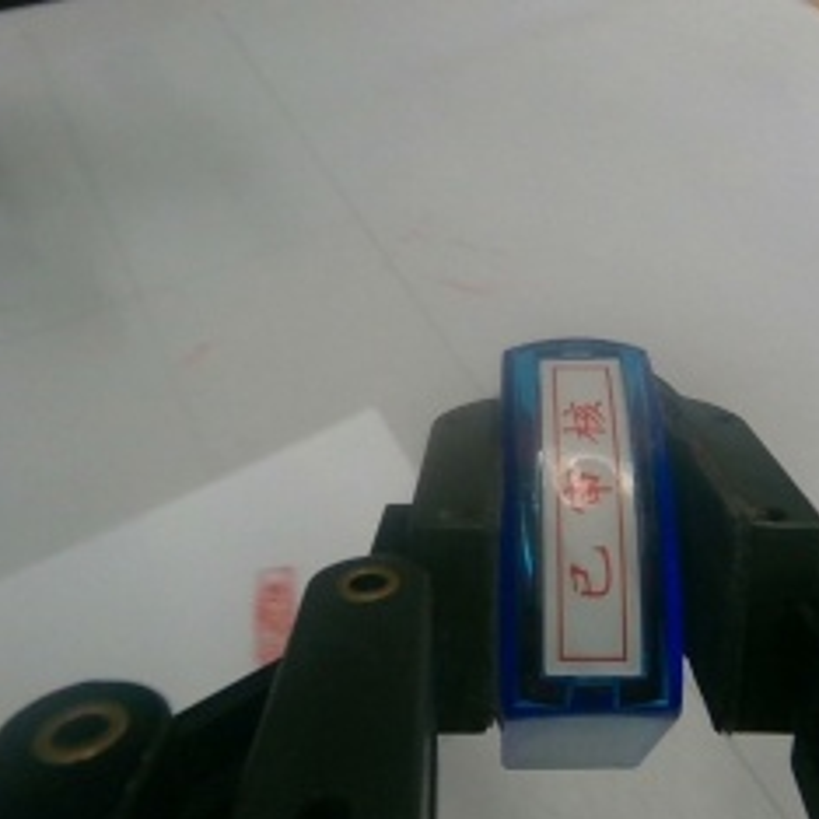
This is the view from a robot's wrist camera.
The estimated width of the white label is 1.0 centimetres.
